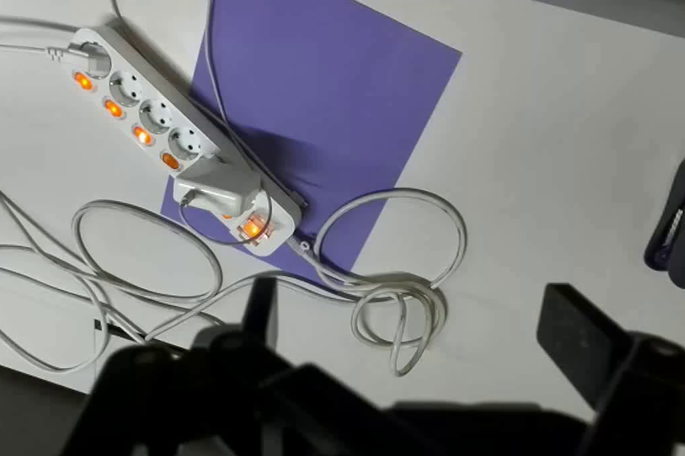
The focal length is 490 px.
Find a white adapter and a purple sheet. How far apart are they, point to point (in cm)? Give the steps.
White adapter: at (220, 183), depth ≈ 49.6 cm
Purple sheet: at (331, 100), depth ≈ 53.7 cm
Difference in the image plane ≈ 14.8 cm
Depth difference = 53.7 - 49.6 = 4.1 cm
Distance = √(difference in the image plane² + depth difference²) = √(14.8² + 4.1²) = 15.4 cm
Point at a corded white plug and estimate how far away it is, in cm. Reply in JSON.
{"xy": [84, 61], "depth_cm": 51.1}
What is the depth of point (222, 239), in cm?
64.8
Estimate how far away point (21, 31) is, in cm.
57.4
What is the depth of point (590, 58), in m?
0.472
